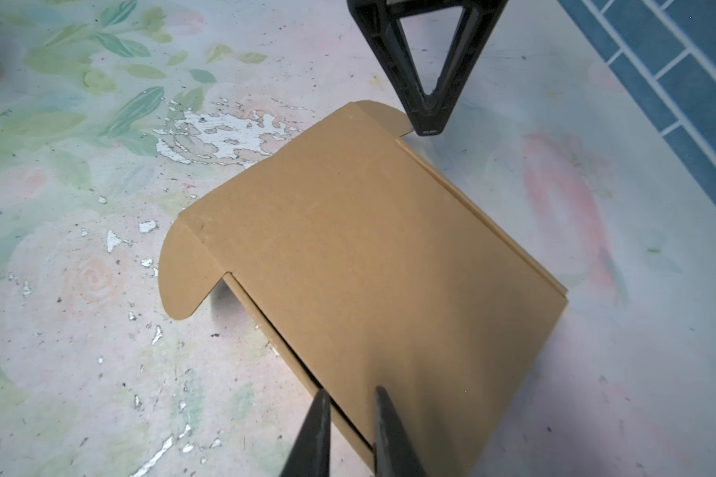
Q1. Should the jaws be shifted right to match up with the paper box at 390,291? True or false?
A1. True.

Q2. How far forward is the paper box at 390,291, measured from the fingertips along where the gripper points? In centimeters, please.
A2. Approximately 7.0 cm.

